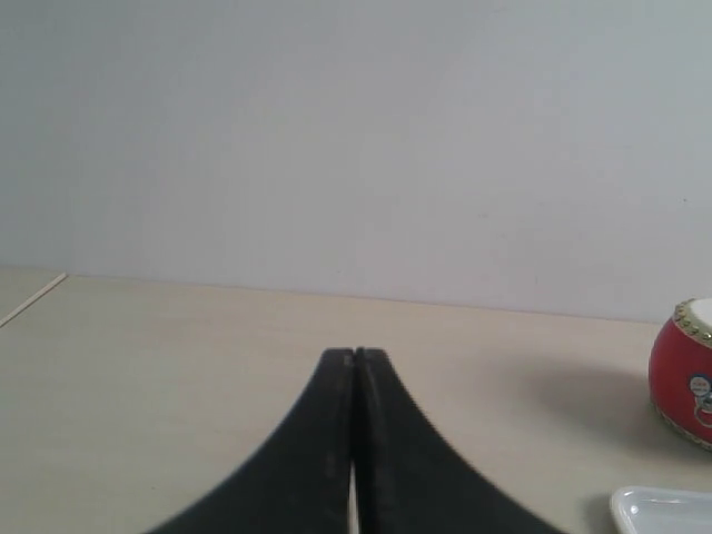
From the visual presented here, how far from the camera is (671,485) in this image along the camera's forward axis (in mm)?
430

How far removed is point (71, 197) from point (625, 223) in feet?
2.189

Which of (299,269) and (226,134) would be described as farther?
(299,269)

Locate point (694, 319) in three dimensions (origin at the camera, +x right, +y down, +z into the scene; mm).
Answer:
(298, 68, 484)

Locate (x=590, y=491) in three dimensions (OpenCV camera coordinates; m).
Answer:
(0.178, 0.188, 0.418)

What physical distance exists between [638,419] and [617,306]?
0.723ft

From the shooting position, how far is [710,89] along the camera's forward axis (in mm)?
591

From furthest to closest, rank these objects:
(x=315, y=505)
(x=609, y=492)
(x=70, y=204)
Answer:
(x=70, y=204) > (x=609, y=492) > (x=315, y=505)

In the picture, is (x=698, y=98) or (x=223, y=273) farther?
(x=223, y=273)

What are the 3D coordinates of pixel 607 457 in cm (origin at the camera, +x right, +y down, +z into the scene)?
(20.9, 17.8, 45.5)

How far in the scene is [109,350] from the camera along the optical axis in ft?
1.816

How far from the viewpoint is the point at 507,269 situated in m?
0.685

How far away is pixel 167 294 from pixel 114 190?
140 millimetres

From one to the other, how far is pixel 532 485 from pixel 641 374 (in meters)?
0.243

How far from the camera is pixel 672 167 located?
62.7cm

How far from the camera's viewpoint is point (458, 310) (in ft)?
2.293

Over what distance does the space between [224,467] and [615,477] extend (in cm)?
30.4

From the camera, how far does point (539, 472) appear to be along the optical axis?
434 mm

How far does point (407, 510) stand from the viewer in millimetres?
63

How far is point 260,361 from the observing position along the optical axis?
1.816ft

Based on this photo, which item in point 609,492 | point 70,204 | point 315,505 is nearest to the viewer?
point 315,505

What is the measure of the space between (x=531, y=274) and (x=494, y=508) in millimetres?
656

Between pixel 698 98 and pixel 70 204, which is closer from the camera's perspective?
pixel 698 98
